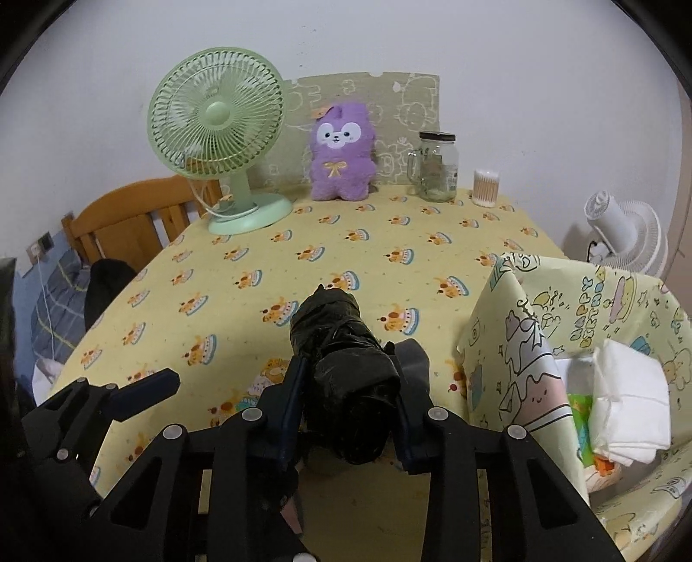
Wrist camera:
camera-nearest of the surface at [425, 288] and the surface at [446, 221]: the surface at [425, 288]
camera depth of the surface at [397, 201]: 50 centimeters
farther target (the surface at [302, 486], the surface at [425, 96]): the surface at [425, 96]
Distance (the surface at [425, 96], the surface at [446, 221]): 32 centimeters
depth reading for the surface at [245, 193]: 46 centimeters
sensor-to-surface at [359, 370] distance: 9 centimeters
